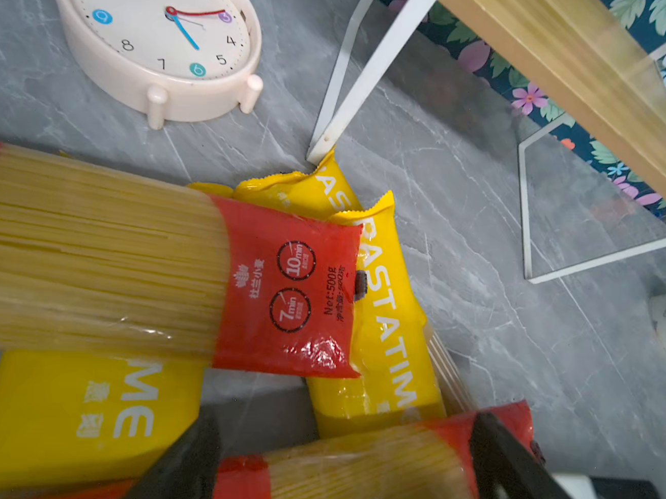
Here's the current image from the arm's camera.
If I tell the robot to shift its gripper rightward in the camera frame, will that help it reach the red-ended packet @ (x=41, y=251)? Answer: no
Turning the camera which way, right or left, would fail to move the yellow packet @ (x=82, y=416) toward the centre of the frame? Answer: right
